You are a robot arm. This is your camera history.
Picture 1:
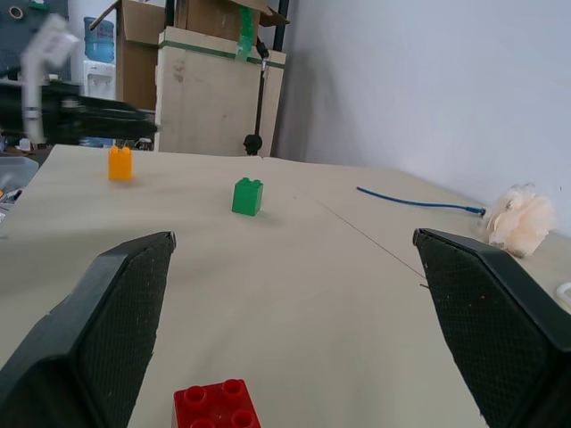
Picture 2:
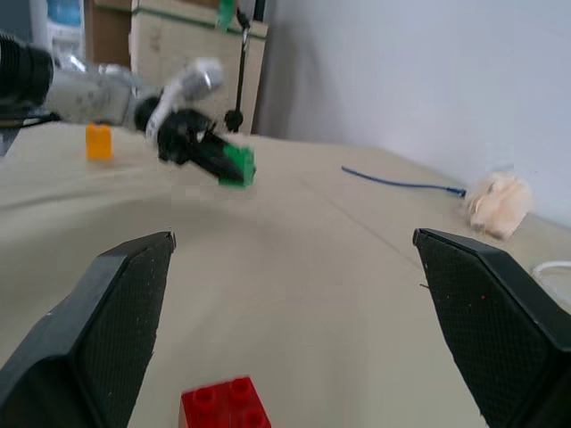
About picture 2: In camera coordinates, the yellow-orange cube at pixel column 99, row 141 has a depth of 476 millimetres.
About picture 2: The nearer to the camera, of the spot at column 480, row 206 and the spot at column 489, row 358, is the spot at column 489, row 358.
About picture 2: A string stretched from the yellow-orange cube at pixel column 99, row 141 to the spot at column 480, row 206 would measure 545 millimetres.
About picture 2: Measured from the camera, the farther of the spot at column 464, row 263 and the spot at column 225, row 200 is the spot at column 225, row 200.
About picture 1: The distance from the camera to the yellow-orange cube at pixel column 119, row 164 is 505 millimetres.
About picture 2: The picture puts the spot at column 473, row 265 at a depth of 75 millimetres.
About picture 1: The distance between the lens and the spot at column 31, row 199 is 392 millimetres.
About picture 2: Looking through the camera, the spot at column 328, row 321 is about 264 millimetres away.
